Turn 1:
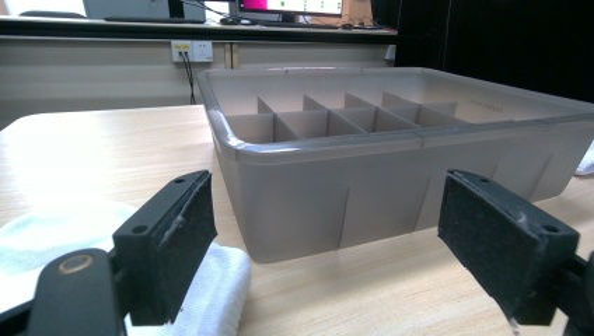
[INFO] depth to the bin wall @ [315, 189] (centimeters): 16.3
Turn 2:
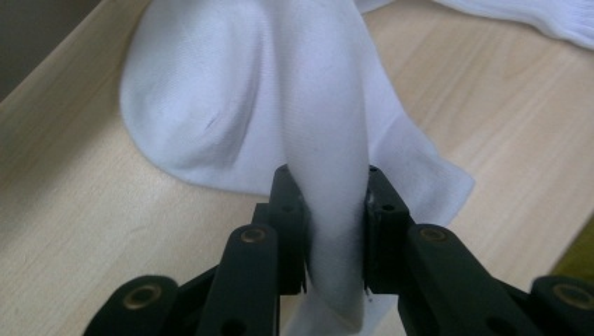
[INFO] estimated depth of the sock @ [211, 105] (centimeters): 9.2
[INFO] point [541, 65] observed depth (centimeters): 13.2
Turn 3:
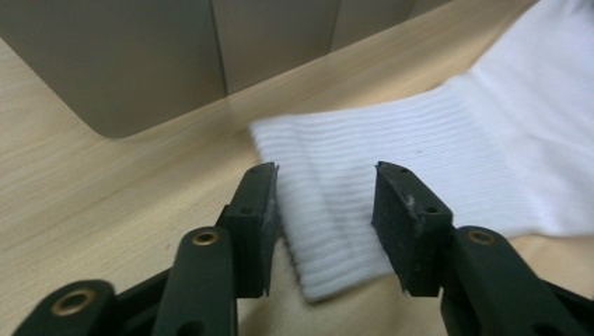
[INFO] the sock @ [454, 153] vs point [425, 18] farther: point [425, 18]
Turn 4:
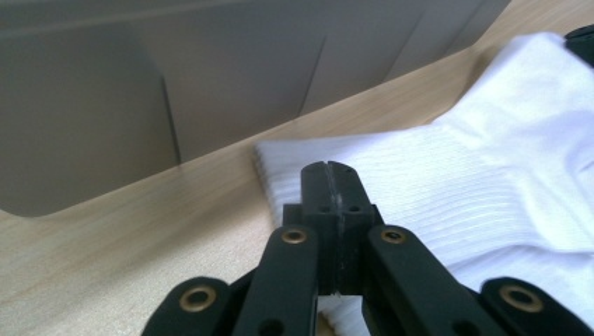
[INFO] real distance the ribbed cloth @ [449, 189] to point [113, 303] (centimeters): 13.1
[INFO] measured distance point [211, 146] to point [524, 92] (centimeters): 19.1
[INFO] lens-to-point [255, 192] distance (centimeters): 12.4
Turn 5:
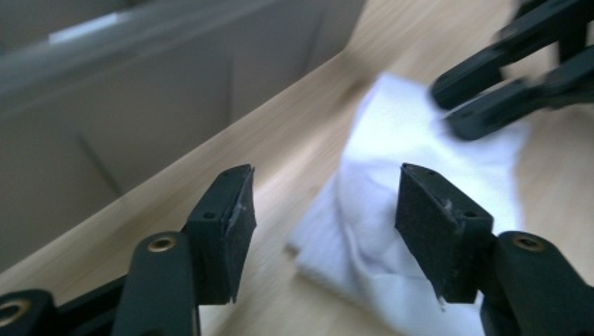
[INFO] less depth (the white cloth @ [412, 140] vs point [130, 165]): point [130, 165]
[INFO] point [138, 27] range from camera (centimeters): 7.4
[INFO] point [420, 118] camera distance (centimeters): 17.3
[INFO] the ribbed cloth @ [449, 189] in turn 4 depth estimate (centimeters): 12.8
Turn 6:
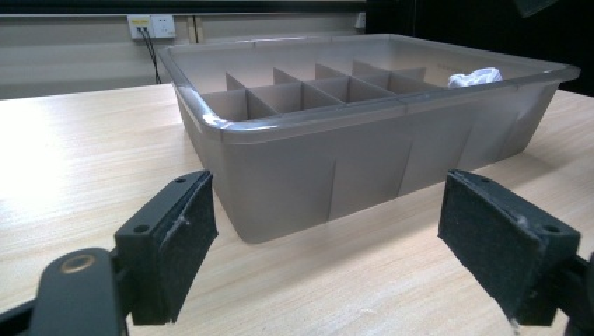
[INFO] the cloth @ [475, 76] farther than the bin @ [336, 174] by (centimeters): 10.5
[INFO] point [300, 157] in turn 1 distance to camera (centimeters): 14.2
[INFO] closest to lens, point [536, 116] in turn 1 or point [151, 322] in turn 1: point [151, 322] in turn 1
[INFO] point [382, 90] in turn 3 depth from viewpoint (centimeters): 15.2
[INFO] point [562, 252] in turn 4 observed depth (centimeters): 11.9
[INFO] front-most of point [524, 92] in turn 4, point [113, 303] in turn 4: point [113, 303] in turn 4
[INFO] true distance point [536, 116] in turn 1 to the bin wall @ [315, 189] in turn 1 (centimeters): 25.9
